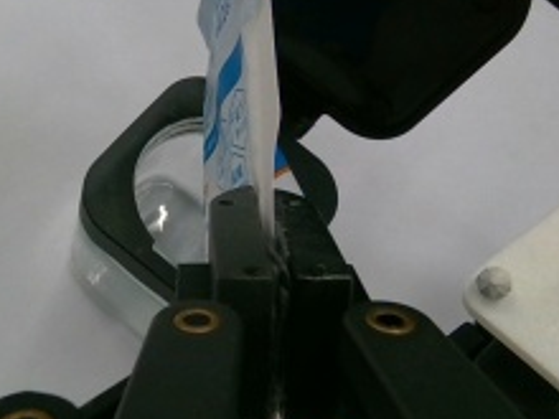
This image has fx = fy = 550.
(1) Give me the depth of pixel (24, 29).
A: 266 mm
B: 498 mm
C: 934 mm
Solution: A
(2) What's the camera's distance to pixel (250, 275)?
A: 179 mm
B: 384 mm
C: 39 mm
D: 84 mm
Solution: D
(3) Between pixel (278, 242) and pixel (143, 24), which is further from where the shot was taken?
A: pixel (143, 24)
B: pixel (278, 242)
Solution: A
(4) What's the z-distance of pixel (97, 372) from the camera?
A: 467 mm
B: 104 mm
C: 220 mm
Solution: C
(5) Estimate the real-world distance between pixel (143, 24) and pixel (97, 372).
A: 115 mm
B: 185 mm
Solution: B
(6) distance camera pixel (316, 13)
A: 106 mm
B: 178 mm
Solution: B
